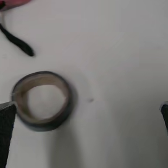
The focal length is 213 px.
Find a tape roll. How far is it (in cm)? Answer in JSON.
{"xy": [42, 101], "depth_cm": 15.3}
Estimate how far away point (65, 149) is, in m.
0.136
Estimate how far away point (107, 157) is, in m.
0.132
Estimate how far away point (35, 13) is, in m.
0.193
